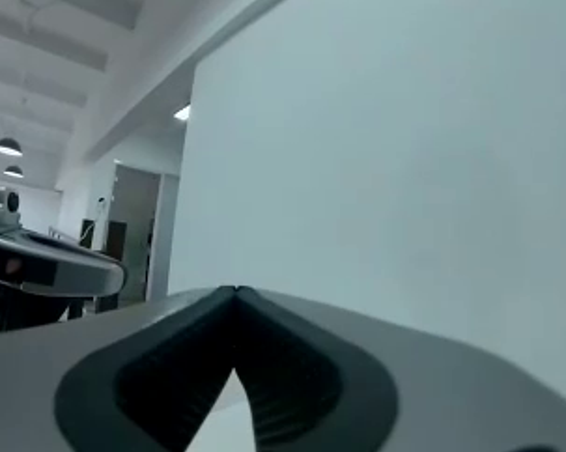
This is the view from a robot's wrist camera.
[INFO] farther object (pixel (8,176) | pixel (127,55)): Pixel (8,176)
[INFO] pixel (406,200) depth from viewpoint: 549 mm
[INFO] depth at pixel (195,105): 1172 mm
[INFO] greater camera distance (pixel (372,25), pixel (19,165)): Pixel (19,165)
[INFO] depth of pixel (292,256): 734 mm
[INFO] estimated 3D distance, pixel (8,176) to pixel (195,105): 5626 mm
[INFO] pixel (19,165) / pixel (292,256) distance: 6090 mm
